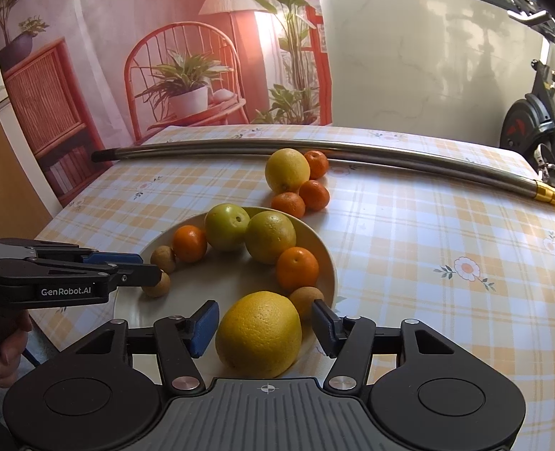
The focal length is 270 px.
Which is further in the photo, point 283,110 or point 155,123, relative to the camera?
point 283,110

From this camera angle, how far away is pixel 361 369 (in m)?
0.061

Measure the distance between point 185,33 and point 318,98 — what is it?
687mm

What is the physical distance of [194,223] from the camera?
279mm

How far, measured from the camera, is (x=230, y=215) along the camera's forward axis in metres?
0.249

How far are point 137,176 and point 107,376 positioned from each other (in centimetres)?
48.3

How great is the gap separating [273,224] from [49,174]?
756mm

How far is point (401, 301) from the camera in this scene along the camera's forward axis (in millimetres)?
202

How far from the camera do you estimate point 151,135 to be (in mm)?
758

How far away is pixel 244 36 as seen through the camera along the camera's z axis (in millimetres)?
779

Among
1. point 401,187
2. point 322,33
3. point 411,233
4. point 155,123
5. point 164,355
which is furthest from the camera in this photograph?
point 322,33

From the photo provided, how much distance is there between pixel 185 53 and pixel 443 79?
3.957ft

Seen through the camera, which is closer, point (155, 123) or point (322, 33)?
point (155, 123)

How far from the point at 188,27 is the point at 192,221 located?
75.5 centimetres

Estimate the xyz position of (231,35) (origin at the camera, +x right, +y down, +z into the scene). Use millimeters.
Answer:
(-151, -669, 748)

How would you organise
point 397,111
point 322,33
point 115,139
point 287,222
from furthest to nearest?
1. point 397,111
2. point 322,33
3. point 115,139
4. point 287,222

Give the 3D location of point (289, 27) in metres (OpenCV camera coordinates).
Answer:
(0.059, -0.812, 0.867)

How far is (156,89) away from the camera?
69.1 centimetres

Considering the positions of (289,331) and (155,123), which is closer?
(289,331)

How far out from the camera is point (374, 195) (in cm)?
31.7

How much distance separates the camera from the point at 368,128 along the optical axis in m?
1.358

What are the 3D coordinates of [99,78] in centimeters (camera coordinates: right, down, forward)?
(-49.8, -43.5, 55.0)

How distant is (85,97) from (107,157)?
22.5cm
